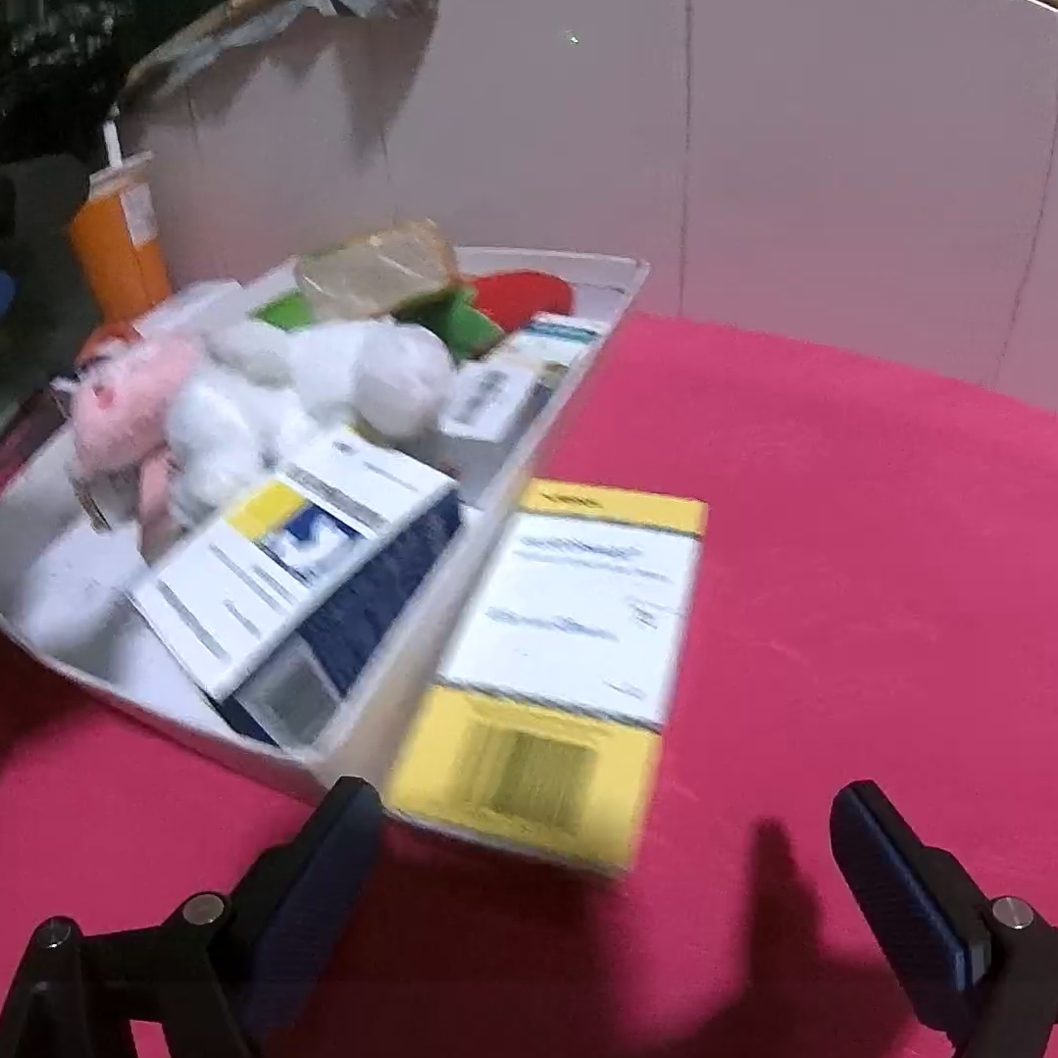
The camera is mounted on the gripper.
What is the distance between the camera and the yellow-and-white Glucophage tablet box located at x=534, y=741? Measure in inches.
5.3
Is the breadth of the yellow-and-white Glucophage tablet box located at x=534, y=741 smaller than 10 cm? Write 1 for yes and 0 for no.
1
